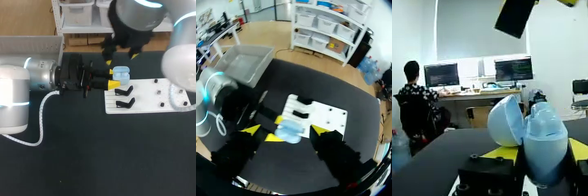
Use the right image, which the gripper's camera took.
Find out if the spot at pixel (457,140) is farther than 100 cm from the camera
No.
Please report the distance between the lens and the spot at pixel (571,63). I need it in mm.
That's 2677 mm.
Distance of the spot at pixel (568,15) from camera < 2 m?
No.
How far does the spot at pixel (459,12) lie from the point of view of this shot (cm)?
It's roughly 294.1 cm from the lens.
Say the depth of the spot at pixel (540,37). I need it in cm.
273.0 cm, roughly.
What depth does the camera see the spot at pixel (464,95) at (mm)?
Roughly 2401 mm.
